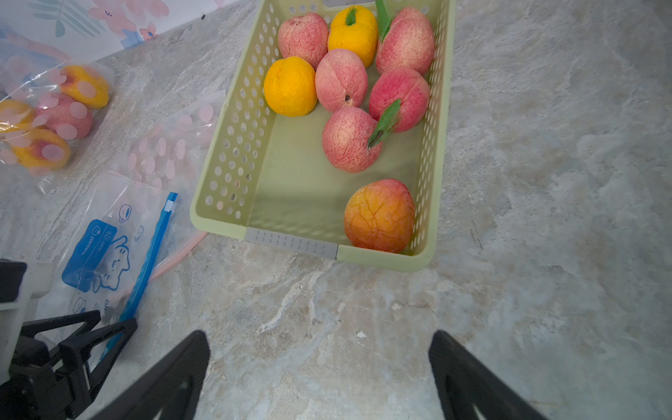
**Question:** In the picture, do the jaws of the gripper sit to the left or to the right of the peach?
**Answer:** left

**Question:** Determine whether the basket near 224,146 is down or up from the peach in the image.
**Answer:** up

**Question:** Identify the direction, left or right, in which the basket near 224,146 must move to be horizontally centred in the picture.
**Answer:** right

